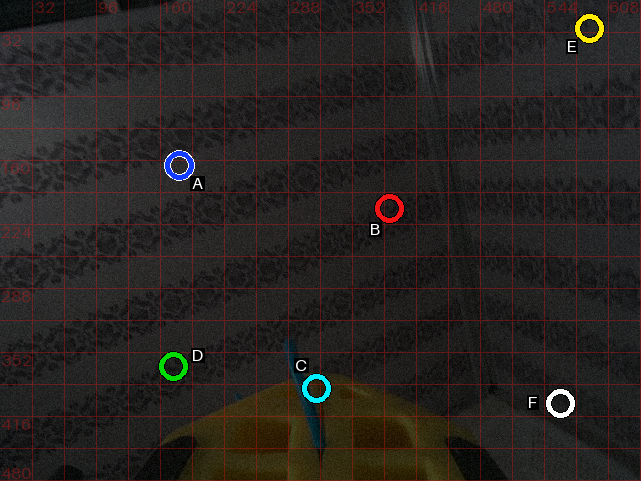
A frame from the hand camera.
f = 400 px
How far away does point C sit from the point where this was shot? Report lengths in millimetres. Approx. 82 millimetres
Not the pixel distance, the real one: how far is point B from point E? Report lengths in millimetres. Approx. 425 millimetres
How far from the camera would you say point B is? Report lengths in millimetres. Approx. 815 millimetres
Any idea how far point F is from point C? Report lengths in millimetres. Approx. 903 millimetres
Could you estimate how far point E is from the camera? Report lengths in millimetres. Approx. 510 millimetres
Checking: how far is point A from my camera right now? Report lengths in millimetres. Approx. 659 millimetres
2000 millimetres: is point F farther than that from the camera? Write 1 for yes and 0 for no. 0
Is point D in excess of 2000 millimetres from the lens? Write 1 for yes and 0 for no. 0
